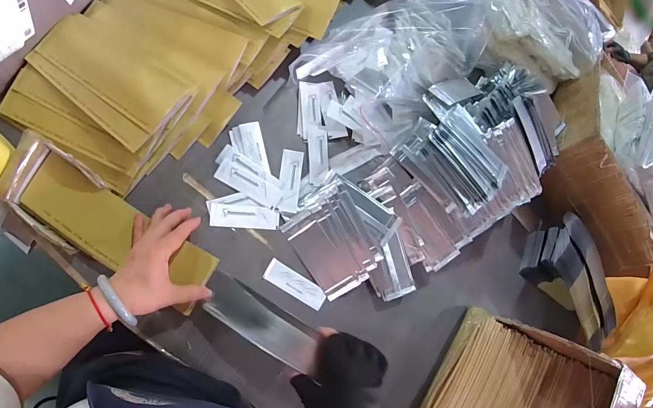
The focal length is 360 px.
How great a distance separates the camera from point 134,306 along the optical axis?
331mm

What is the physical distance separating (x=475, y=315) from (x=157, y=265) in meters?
0.469

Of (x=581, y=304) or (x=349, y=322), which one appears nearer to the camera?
(x=349, y=322)

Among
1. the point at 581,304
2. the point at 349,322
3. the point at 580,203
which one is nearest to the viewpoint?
the point at 349,322

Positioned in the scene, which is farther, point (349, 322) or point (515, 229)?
point (515, 229)

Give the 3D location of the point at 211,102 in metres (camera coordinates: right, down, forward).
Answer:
(-0.156, -0.140, 0.463)

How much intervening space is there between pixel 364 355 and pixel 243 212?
0.240m

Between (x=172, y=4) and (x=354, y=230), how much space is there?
16.69 inches

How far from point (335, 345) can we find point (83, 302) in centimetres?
28.1

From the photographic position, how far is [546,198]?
25.88 inches

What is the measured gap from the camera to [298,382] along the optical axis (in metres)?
0.385

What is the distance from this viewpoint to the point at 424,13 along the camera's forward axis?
1.892 ft

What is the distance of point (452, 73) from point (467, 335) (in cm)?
43.1

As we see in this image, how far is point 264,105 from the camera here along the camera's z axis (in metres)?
0.513

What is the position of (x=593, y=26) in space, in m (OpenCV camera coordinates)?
(0.535, -0.334, 0.490)

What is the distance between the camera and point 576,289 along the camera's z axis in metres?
0.540

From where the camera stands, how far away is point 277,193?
486 millimetres

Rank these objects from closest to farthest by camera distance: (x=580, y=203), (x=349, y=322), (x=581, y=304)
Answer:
1. (x=349, y=322)
2. (x=581, y=304)
3. (x=580, y=203)

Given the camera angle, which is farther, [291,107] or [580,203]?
[580,203]

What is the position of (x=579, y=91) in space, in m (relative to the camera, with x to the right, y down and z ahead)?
(0.522, -0.221, 0.570)

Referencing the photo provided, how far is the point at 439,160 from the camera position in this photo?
19.20 inches

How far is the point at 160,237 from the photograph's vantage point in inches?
15.30

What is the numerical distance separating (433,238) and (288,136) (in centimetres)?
26.1
